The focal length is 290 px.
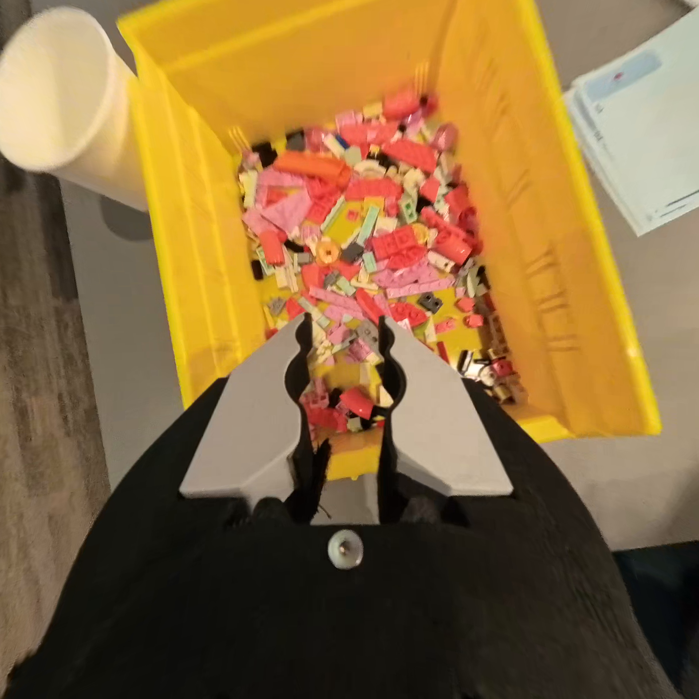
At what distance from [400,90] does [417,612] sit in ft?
1.039

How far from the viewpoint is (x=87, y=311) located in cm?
27.8

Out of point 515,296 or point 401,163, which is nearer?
point 515,296

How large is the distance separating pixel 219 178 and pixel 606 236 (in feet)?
0.992

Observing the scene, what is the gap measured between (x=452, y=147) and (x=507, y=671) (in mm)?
286

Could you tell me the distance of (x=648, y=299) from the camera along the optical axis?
21.8cm

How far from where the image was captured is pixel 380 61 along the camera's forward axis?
0.214 meters

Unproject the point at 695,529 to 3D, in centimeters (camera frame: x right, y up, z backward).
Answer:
(24.4, -12.7, -20.7)

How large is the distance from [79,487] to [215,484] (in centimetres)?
146.7

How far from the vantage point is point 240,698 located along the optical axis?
36 mm

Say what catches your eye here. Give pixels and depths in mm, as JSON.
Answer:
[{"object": "yellow bin", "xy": [189, 234], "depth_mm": 180}, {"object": "white paper cup", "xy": [64, 109], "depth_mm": 179}]

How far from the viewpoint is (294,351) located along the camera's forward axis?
0.347 ft

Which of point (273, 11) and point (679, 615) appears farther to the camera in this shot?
point (679, 615)

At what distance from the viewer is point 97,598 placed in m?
0.047

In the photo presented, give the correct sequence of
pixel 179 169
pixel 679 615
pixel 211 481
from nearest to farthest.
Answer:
pixel 211 481 → pixel 179 169 → pixel 679 615

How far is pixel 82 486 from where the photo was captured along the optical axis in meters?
1.070

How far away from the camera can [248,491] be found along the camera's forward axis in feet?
0.207

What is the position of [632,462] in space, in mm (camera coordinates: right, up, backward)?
(206, -82, -214)
